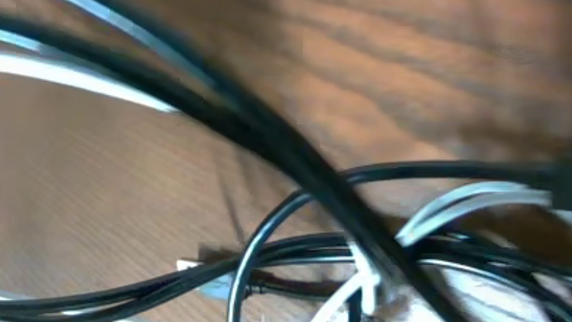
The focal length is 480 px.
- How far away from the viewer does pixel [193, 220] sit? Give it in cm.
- Close to 20.6 cm.
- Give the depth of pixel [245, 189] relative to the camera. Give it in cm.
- Maybe 18.8 cm.
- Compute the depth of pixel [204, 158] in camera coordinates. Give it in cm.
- 20.3 cm.
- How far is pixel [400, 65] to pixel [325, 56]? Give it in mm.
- It's about 28 mm.
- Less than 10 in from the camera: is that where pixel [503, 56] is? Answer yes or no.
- yes
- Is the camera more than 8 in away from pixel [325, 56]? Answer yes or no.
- no
